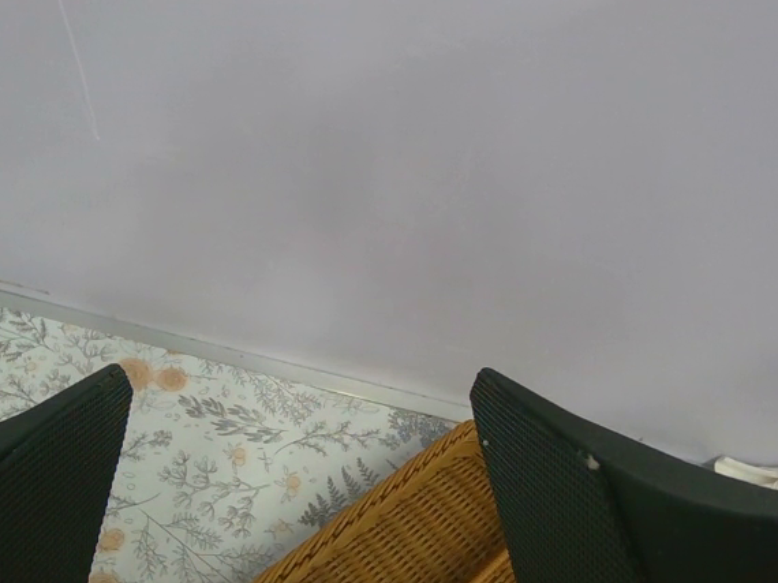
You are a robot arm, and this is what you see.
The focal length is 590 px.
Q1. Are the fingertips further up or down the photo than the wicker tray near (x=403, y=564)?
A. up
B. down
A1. A

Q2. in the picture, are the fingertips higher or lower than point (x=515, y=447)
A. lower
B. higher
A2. B

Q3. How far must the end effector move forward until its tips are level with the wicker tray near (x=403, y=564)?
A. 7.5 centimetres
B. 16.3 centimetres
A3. A

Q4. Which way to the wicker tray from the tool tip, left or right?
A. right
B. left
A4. A

